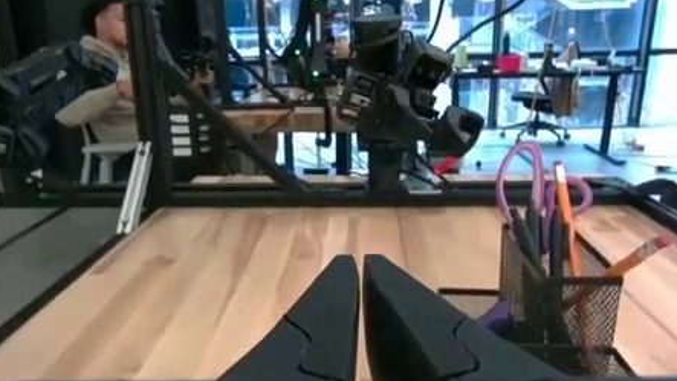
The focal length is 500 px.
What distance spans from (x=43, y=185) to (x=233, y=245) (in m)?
0.386

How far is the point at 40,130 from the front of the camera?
2.527 ft

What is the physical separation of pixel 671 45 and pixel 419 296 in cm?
488.8

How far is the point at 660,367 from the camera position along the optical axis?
0.382 m

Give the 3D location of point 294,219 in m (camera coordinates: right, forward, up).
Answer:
(-0.064, 0.712, -0.042)

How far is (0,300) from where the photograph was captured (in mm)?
506

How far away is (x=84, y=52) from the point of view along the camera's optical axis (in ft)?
2.980

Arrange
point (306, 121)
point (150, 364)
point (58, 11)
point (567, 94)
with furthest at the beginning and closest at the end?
point (567, 94)
point (58, 11)
point (306, 121)
point (150, 364)

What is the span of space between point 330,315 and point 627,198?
802 mm

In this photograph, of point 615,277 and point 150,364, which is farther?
point 150,364

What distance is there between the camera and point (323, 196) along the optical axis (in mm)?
771

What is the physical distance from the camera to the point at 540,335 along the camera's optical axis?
0.359m

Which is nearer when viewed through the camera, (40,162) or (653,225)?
(653,225)

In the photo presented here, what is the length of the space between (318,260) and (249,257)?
83mm

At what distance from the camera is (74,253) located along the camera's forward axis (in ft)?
2.057

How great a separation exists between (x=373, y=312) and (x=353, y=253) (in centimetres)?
50.6

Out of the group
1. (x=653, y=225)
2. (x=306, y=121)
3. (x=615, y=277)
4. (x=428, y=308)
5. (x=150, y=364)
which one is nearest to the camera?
(x=428, y=308)

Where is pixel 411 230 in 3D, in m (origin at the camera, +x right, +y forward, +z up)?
(0.097, 0.662, -0.053)

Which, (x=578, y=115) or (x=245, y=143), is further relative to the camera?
(x=578, y=115)

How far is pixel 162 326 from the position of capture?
1.453ft

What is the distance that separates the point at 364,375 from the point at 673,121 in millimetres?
4726

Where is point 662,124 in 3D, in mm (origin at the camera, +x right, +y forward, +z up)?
(2695, 4200, 546)

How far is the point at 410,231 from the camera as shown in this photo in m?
0.656
